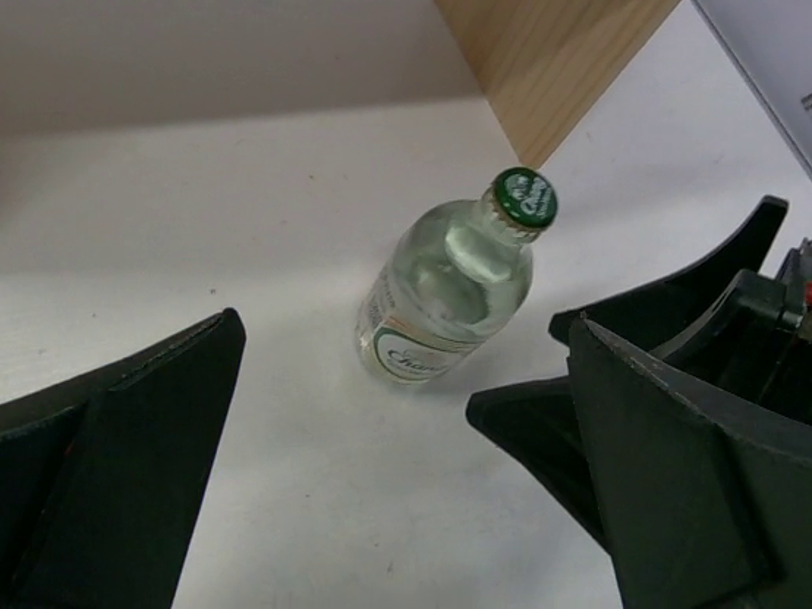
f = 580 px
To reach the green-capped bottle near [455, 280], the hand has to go right.
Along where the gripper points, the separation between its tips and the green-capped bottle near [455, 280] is 0.068 m.
